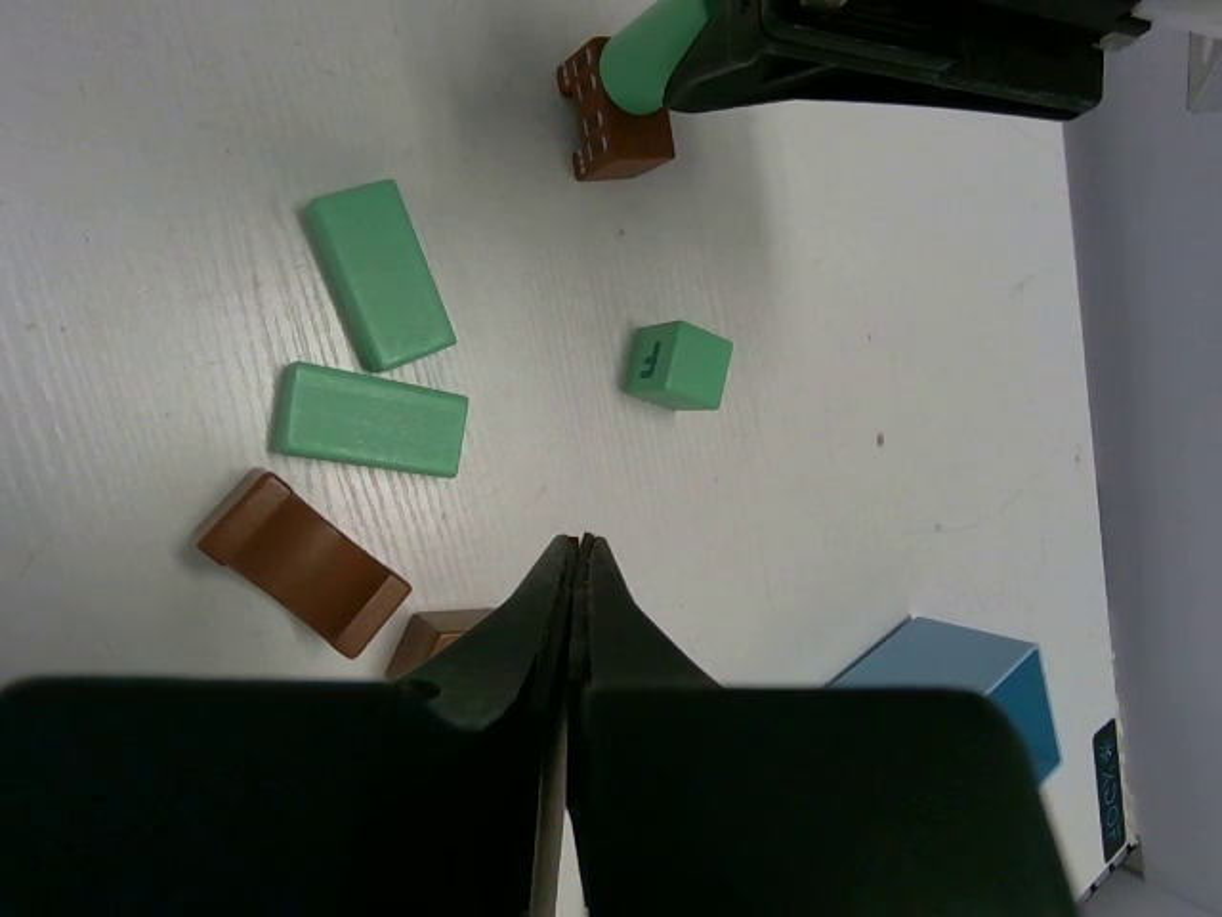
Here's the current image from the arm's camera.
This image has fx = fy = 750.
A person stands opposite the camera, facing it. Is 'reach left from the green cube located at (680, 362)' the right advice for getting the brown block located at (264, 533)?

No.

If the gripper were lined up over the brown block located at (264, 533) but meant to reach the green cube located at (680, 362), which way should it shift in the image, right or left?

Right.

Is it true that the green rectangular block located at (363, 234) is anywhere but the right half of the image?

Yes.

